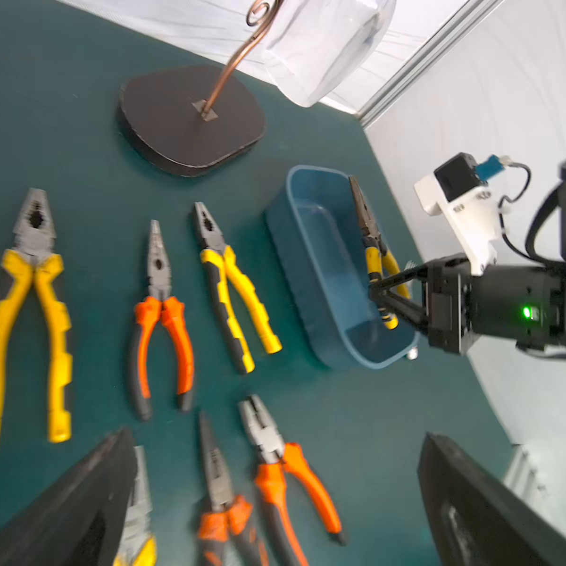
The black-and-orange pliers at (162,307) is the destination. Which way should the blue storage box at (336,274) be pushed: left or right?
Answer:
left
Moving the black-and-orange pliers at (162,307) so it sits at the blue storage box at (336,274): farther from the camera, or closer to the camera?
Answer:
farther
